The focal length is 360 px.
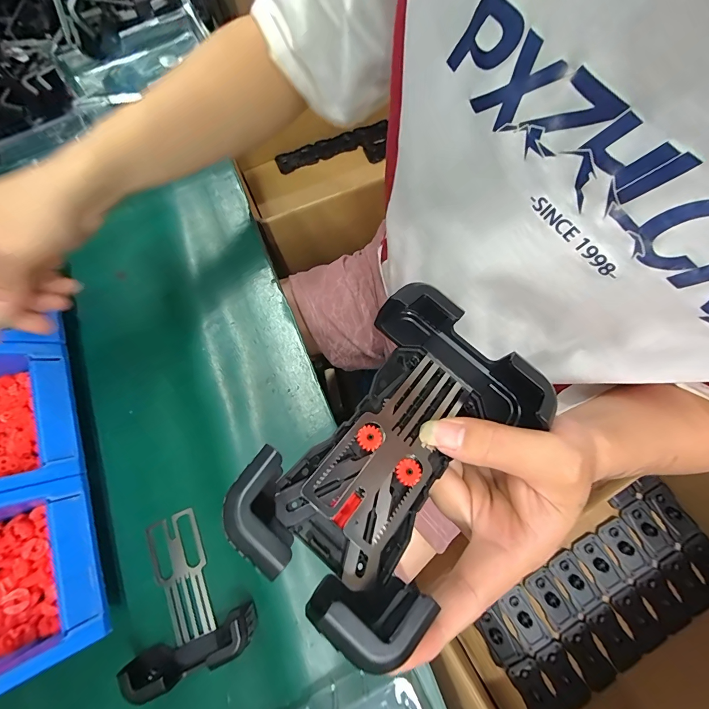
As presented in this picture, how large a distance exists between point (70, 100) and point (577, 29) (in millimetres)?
531

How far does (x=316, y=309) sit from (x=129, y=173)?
0.935ft

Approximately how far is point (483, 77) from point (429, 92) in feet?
0.153

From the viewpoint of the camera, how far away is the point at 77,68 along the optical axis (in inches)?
17.90

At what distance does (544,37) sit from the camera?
0.176 meters

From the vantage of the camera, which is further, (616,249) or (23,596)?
(23,596)

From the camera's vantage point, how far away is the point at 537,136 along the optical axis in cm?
20.4

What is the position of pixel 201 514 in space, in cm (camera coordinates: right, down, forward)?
(-13.6, 14.2, 31.6)

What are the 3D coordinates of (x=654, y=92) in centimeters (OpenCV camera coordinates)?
(13.4, -11.7, 15.9)

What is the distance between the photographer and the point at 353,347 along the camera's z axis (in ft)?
1.944

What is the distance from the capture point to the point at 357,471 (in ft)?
0.539

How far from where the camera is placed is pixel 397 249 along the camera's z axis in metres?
0.375

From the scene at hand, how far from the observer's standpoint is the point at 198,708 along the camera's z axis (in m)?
0.281

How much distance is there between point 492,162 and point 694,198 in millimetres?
110

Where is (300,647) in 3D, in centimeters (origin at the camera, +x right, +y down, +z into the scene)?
(-4.5, 24.5, 29.7)

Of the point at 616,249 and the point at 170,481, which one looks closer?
the point at 616,249

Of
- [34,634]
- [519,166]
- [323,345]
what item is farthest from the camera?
[323,345]

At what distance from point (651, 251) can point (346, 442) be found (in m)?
0.197

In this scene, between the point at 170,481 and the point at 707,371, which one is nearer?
the point at 707,371

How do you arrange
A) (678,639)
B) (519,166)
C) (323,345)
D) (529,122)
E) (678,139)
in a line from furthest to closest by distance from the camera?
1. (678,639)
2. (323,345)
3. (519,166)
4. (529,122)
5. (678,139)

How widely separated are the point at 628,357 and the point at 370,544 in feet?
0.764

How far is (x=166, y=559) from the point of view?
0.306 metres

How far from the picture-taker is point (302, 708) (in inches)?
10.85
